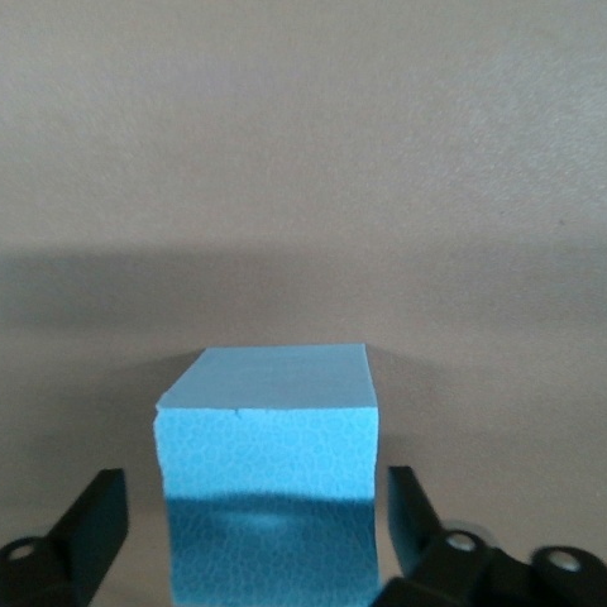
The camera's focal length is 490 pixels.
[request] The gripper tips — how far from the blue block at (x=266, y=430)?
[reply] about 56 mm
